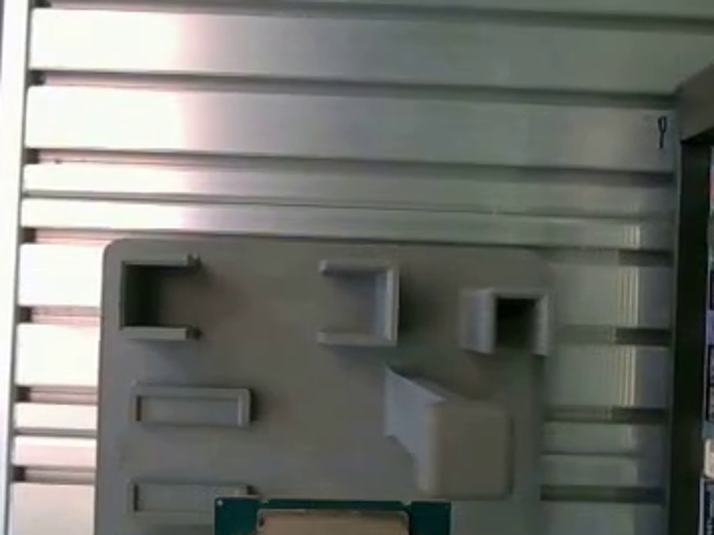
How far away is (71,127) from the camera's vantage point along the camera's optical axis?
1.283ft

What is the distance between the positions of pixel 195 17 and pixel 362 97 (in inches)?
3.68

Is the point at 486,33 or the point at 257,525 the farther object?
the point at 486,33

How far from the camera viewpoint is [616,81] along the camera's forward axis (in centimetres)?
41.7

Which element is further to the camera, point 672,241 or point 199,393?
point 672,241

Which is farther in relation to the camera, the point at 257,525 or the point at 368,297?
the point at 368,297

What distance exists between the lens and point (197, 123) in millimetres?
397

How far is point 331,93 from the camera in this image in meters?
0.405

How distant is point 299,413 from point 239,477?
0.140ft

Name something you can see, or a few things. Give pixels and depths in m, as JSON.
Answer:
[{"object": "grey plastic fixture", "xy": [305, 377], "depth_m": 0.388}]

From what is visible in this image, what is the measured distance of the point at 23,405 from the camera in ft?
1.257

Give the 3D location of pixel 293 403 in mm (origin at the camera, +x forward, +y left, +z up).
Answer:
(387, 31, -67)

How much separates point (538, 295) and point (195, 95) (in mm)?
193

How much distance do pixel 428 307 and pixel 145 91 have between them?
0.178 meters

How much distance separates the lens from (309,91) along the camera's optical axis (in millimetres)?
404

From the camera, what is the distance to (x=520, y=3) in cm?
41.4

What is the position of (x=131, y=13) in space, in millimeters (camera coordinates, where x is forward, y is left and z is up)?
(396, 114, 129)

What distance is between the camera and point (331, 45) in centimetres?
40.5
